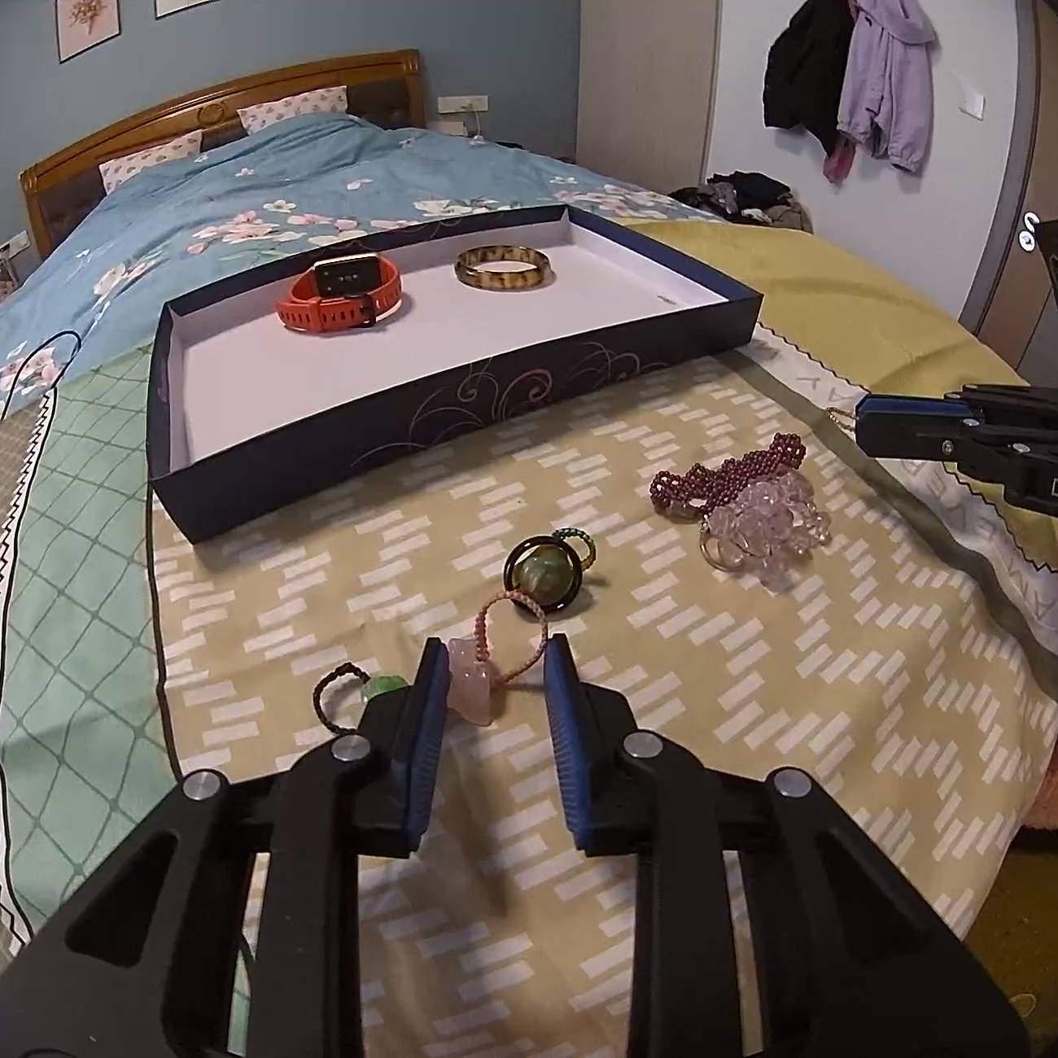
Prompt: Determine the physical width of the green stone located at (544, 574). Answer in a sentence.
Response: For the green stone located at (544, 574), the width is 0.6 in.

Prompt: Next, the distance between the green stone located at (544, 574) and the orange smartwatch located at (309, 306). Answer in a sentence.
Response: The orange smartwatch located at (309, 306) lies at a distance from the green stone located at (544, 574) of about 7.7 in.

